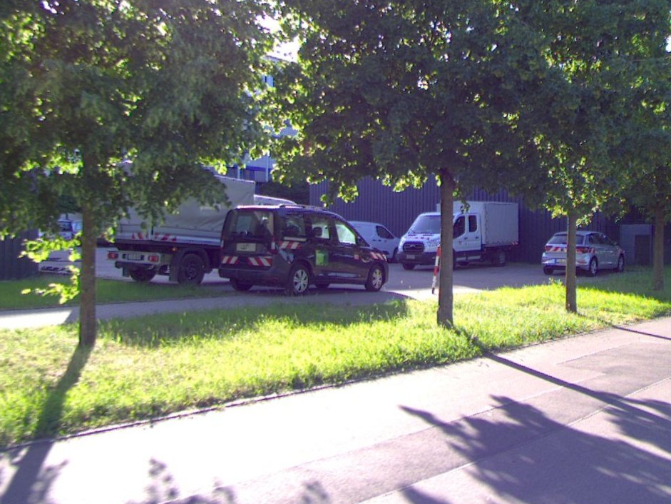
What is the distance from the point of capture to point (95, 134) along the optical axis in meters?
6.43

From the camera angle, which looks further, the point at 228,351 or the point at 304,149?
the point at 304,149

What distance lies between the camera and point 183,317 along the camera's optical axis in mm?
10013

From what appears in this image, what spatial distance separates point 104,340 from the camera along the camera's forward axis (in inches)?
327

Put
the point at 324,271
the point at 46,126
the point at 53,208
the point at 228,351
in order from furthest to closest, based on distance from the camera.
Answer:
the point at 324,271, the point at 228,351, the point at 53,208, the point at 46,126

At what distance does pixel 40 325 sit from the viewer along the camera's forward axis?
30.8 feet

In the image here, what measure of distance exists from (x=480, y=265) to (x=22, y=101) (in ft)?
76.6

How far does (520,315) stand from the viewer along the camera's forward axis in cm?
1156

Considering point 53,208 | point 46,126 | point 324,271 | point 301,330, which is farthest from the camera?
point 324,271

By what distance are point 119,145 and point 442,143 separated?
12.3 ft

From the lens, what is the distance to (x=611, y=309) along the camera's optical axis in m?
13.5

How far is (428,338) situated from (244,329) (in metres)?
2.51

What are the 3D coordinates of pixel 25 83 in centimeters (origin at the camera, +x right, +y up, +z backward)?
(-276, 145, -641)

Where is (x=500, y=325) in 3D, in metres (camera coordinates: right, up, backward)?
(2.45, -1.04, -10.36)

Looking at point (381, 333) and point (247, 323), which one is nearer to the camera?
point (381, 333)

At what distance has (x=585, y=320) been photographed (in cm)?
1160

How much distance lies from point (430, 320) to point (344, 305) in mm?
1955

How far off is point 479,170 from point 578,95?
1.44 m

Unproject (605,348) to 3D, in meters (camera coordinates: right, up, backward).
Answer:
(3.56, -1.23, -9.19)

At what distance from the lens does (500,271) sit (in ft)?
80.1

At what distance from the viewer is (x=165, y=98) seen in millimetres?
6154

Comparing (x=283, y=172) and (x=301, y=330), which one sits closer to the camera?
(x=283, y=172)

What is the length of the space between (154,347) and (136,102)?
265cm
